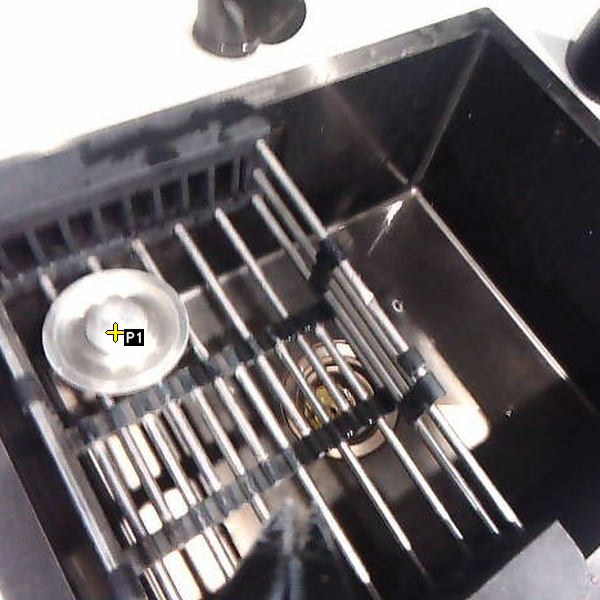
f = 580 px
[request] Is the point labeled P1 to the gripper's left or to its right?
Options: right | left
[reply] left
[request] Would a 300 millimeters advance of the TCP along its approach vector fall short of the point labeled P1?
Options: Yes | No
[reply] No
